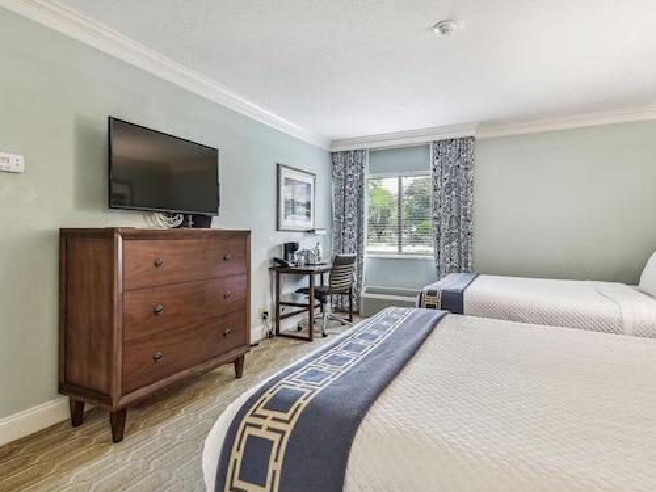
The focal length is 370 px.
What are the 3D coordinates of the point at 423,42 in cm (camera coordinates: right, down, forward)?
(66, -144, 268)

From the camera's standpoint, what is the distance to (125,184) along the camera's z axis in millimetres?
2388

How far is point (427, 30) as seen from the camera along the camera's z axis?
252 cm

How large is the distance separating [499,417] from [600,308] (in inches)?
83.4

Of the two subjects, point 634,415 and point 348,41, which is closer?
point 634,415

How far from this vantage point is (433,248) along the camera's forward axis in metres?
4.99

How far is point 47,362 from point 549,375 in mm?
2612

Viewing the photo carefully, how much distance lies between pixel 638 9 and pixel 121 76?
3348 mm

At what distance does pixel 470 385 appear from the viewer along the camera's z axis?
1.22 meters

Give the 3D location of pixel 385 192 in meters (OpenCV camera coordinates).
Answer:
(0.82, -0.78, 5.42)

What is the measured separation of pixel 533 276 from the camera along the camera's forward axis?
4.55 metres

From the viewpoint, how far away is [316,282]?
505cm

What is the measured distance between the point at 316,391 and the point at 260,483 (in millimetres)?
283

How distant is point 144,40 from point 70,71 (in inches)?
22.2

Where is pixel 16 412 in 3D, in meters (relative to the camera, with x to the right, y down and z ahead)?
(-1.77, 0.94, 1.96)

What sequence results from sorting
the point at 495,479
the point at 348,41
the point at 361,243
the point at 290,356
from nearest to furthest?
the point at 495,479 < the point at 348,41 < the point at 290,356 < the point at 361,243

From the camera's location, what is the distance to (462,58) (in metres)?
2.93

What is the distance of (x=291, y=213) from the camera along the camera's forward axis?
15.0ft

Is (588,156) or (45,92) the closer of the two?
(45,92)

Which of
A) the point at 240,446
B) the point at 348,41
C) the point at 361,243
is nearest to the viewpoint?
the point at 240,446

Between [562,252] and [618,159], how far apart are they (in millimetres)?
1132

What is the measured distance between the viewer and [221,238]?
8.77 ft
